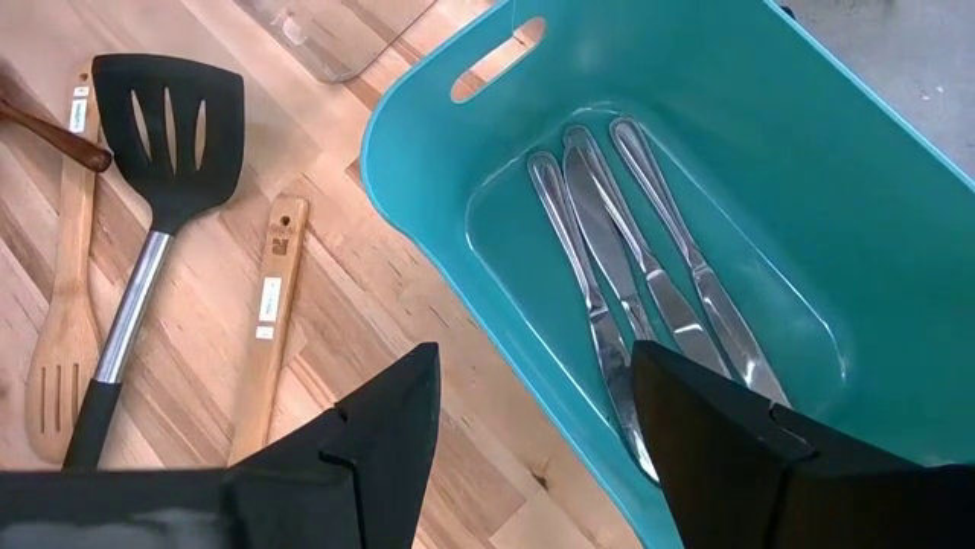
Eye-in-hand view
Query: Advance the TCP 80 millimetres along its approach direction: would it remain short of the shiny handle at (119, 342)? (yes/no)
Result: yes
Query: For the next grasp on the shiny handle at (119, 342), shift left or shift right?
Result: left
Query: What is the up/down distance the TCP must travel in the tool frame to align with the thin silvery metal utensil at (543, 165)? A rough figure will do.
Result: 10 millimetres up
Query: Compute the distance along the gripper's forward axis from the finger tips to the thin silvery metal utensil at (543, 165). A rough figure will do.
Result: about 236 millimetres
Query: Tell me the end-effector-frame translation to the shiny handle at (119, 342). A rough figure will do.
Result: 268 millimetres left, then 103 millimetres down, then 198 millimetres forward
